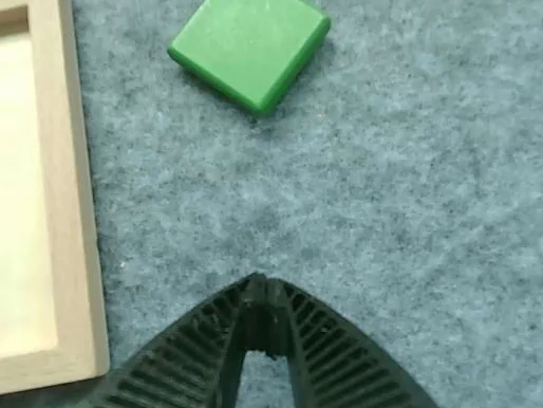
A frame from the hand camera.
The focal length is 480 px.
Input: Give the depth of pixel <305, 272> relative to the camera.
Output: 5 in
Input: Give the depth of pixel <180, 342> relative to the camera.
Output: 4 in
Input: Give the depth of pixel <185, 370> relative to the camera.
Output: 4 in
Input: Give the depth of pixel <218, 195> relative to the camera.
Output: 6 in
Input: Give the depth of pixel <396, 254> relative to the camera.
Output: 5 in
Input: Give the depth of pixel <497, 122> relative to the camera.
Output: 5 in
